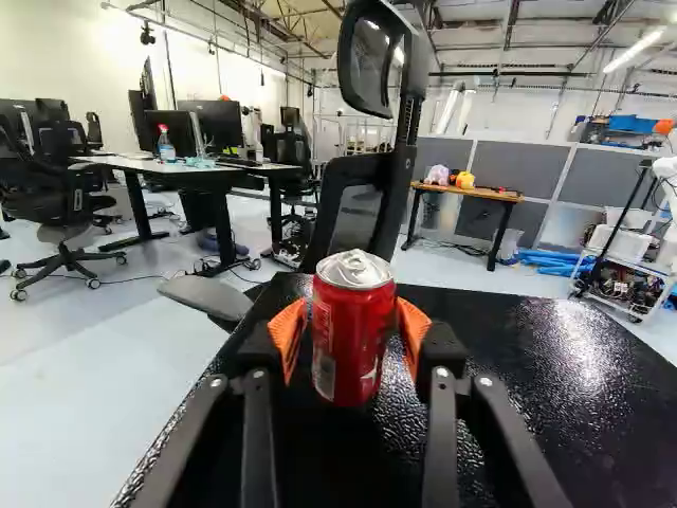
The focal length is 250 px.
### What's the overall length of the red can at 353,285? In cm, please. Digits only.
11.3

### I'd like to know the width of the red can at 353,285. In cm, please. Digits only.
5.3

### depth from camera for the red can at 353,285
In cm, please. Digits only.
15.1

